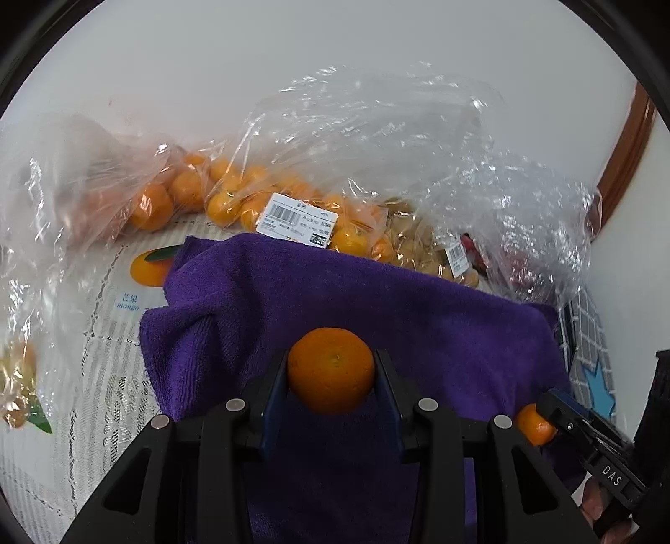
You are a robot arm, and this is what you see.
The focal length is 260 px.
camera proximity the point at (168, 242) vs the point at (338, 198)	point at (168, 242)
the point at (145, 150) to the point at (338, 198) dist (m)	0.173
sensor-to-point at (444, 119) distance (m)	0.214
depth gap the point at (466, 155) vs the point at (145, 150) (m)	0.090
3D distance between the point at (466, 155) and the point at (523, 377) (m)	0.248
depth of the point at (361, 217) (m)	0.213
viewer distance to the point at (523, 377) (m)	0.198
